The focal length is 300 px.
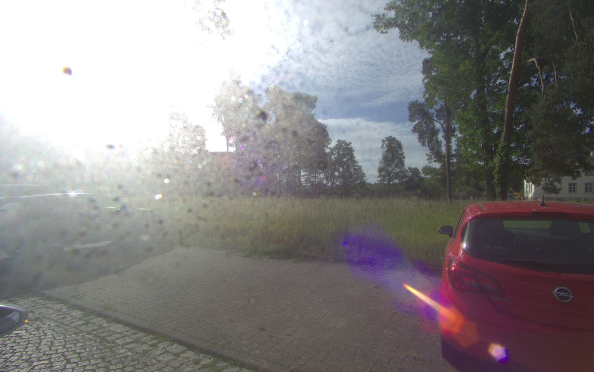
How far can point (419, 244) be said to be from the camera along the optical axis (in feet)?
22.1

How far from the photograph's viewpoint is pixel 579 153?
19833mm

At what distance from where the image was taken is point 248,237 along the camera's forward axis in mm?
8771

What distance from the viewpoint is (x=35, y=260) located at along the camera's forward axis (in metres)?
7.26

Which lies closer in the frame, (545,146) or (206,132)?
(545,146)

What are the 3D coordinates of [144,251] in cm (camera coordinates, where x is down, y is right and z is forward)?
(157, -418, 832)

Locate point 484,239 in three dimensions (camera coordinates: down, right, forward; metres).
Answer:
(0.40, 1.65, 2.69)

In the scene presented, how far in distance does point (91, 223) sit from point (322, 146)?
46.8m

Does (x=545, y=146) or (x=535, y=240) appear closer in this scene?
(x=535, y=240)

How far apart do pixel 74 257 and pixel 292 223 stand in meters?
5.64

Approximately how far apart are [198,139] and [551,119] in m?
64.0

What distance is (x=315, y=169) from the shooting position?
54080mm

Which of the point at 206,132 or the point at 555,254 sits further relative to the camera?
the point at 206,132

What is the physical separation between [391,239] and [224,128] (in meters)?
48.8

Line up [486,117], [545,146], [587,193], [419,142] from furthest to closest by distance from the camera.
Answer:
[587,193]
[419,142]
[486,117]
[545,146]

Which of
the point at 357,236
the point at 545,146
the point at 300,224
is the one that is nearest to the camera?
the point at 357,236

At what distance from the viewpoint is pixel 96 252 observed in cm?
823

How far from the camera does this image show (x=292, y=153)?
192 ft

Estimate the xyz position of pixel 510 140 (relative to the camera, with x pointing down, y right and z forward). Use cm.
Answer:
(-334, 1452, 2068)

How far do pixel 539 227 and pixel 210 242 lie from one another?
8.09 meters

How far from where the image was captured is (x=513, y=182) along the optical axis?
69.2 feet

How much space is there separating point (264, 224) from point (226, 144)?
46610mm

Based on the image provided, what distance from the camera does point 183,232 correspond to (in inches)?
399
